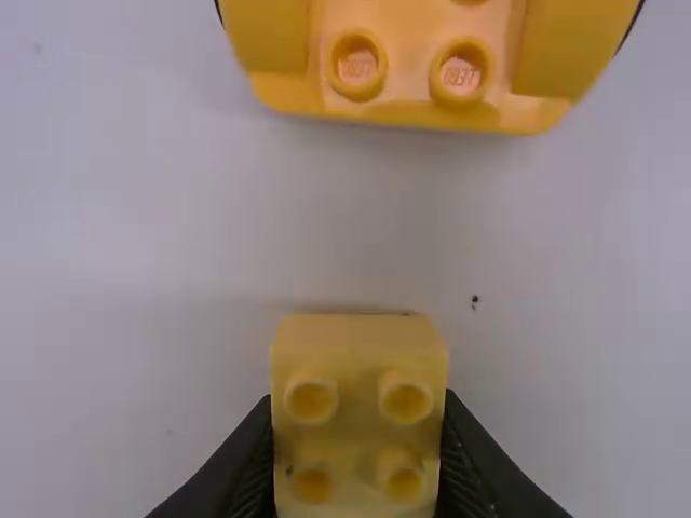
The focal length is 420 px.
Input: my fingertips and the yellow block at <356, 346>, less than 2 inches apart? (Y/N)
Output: Y
